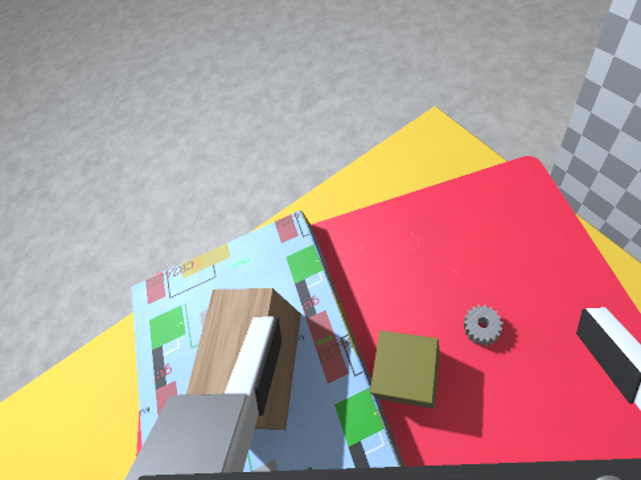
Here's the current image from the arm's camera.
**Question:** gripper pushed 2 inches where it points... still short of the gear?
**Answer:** Yes

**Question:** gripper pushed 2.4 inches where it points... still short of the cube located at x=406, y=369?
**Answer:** Yes

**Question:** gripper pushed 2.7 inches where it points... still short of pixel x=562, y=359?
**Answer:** Yes

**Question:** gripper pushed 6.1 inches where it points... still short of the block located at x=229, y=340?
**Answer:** No

